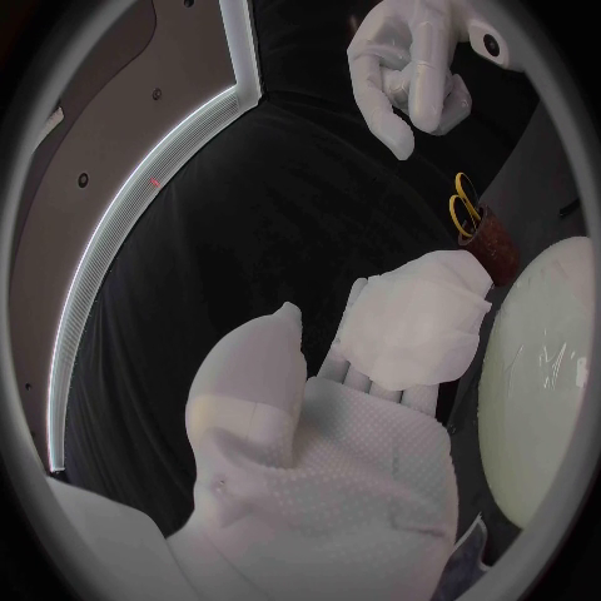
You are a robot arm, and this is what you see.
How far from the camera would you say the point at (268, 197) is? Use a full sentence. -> From the lens, the point at (268, 197) is about 73.4 cm away.
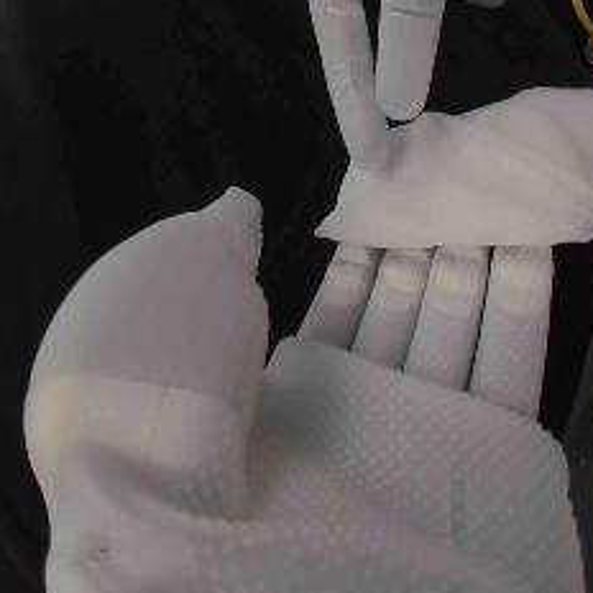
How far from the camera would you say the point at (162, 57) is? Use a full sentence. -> From the lens, the point at (162, 57) is about 57.9 cm away.
